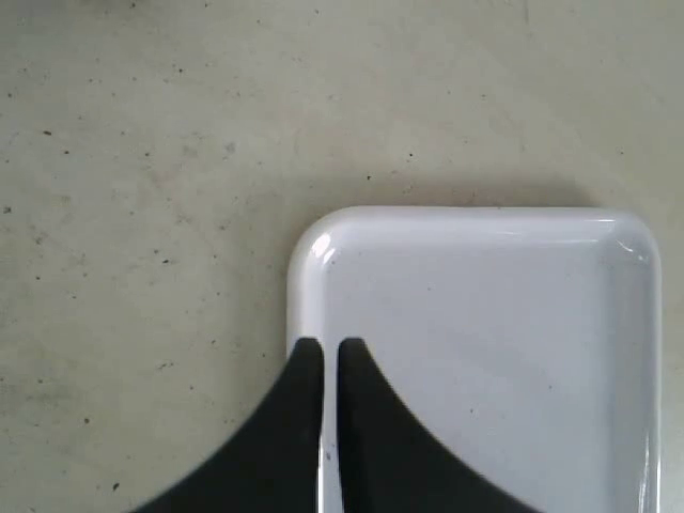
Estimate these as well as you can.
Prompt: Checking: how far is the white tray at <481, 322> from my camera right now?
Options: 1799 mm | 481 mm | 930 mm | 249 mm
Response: 249 mm

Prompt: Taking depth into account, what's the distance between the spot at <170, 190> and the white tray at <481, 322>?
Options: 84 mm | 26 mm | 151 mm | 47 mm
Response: 151 mm

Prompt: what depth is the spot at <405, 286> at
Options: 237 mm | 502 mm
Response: 237 mm

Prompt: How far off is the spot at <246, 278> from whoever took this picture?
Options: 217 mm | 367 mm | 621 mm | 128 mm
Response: 217 mm

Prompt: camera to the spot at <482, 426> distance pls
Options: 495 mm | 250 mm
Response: 250 mm

